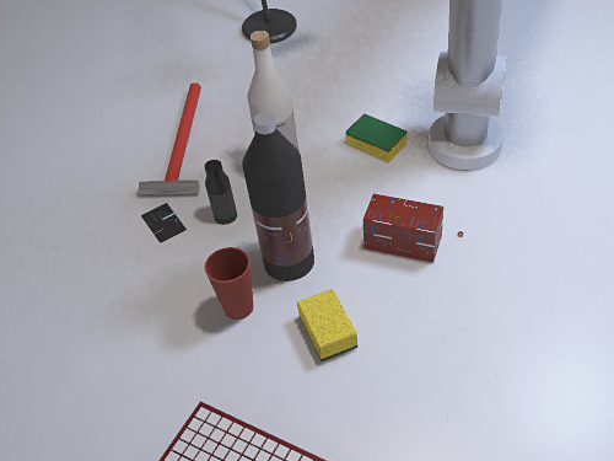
- What is the distance between the camera and the cup seen at (233, 290) in feet? Number only.
= 3.7
- Is the point at (81, 69) nearer the camera than the bottle seen at (220, 193), or is it the reverse?
= bottle seen at (220, 193)
- What's the depth of the card seen at (163, 223) in this frame in feet? Number only.
= 4.5
